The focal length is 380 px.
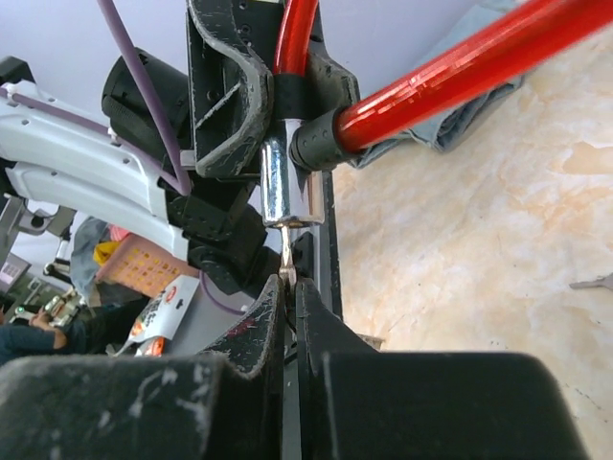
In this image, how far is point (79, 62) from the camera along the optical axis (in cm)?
58.8

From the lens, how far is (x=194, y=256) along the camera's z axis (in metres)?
0.398

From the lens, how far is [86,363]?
0.111 feet

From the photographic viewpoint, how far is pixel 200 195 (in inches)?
12.52

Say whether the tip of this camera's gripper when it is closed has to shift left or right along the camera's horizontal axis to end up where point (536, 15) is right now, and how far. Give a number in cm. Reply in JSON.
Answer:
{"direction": "right", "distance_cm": 4.5}

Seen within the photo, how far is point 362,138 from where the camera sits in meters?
0.105

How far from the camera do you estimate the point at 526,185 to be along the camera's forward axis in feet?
0.970

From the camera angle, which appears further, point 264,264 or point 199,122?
point 264,264

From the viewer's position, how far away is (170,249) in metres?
0.403

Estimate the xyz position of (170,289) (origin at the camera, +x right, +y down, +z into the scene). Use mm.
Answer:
(-280, 116, 769)

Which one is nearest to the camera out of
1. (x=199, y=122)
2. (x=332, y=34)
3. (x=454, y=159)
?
(x=199, y=122)

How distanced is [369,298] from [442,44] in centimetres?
38.4

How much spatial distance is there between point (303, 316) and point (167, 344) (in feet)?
2.300

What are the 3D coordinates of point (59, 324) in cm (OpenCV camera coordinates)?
(-179.3, 66.3, 270.0)

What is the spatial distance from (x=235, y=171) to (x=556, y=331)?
20.3cm

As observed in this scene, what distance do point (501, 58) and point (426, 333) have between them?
0.248 m

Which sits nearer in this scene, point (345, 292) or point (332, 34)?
point (345, 292)

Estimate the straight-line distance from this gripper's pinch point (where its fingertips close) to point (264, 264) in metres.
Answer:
0.283

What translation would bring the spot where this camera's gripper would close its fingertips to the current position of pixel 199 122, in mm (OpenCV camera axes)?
(-48, -74, 32)

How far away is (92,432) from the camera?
30 millimetres

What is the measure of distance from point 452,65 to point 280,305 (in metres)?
0.077

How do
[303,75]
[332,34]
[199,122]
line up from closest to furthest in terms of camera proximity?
[303,75]
[199,122]
[332,34]

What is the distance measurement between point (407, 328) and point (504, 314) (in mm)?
80

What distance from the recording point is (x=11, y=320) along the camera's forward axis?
284.4cm

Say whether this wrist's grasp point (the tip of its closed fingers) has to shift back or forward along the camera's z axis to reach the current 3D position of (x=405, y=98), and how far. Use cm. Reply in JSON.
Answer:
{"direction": "back", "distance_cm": 5.9}

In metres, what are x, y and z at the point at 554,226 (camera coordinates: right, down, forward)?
(0.171, -0.004, 0.256)
